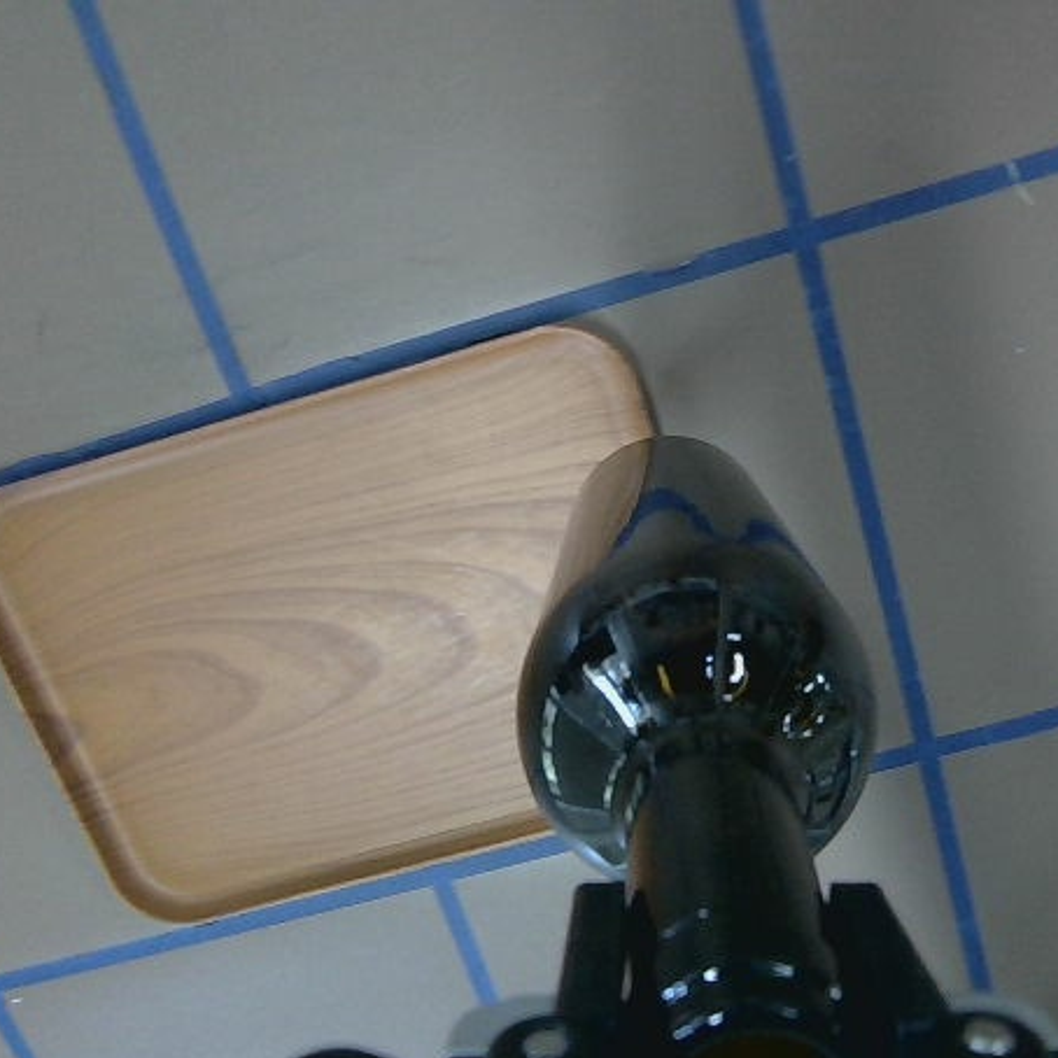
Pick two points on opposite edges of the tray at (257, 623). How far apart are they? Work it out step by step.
Physical size ≈ 22.4 cm
Opposite edges: (277, 409), (412, 865)
Apparent size = √((412 - 277)² + (865 - 409)²) = 476 px
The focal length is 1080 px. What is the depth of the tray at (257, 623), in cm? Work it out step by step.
Depth = focal length × physical size / apparent size = 1080 × 22.4 / 476 = 50.8 cm
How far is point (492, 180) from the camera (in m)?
0.428
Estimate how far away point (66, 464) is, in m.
0.462
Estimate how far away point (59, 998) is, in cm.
54.5
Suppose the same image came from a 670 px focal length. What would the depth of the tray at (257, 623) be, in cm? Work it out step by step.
Depth = focal length × physical size / apparent size = 670 × 22.4 / 476 = 31.5 cm
